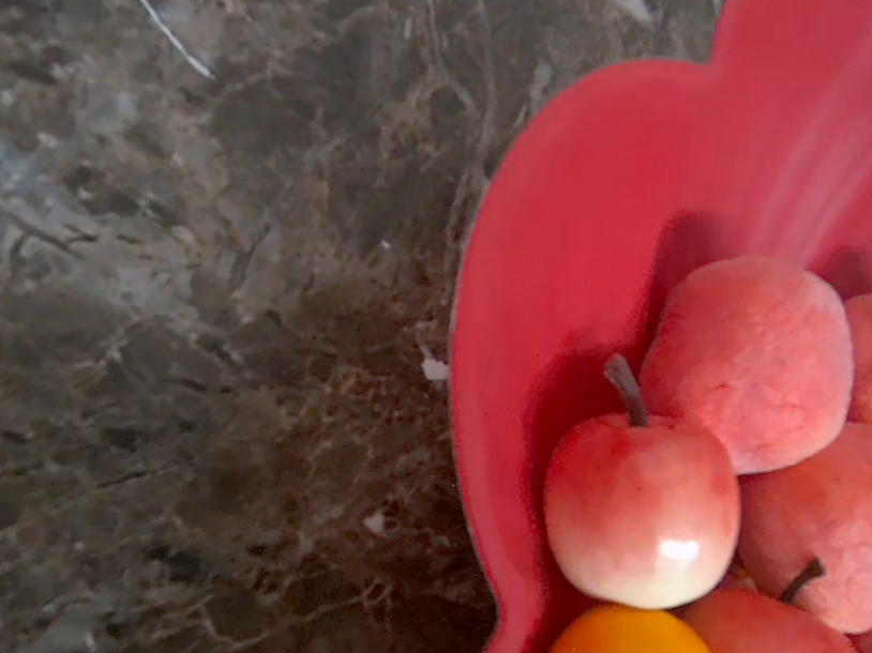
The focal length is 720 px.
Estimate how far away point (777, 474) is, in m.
0.146
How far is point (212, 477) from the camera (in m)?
0.118
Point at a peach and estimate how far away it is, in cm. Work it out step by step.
Position in the image: (750, 360)
Opposite edges: (657, 328), (848, 400)
Apparent size = √((848 − 657)² + (400 − 328)²) = 204 px
True size ≈ 3.9 cm
Distance = focal length × true size / apparent size = 720 × 3.9 / 204 = 13.8 cm
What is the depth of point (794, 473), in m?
0.145
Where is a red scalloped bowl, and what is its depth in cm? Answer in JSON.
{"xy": [851, 151], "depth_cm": 16.7}
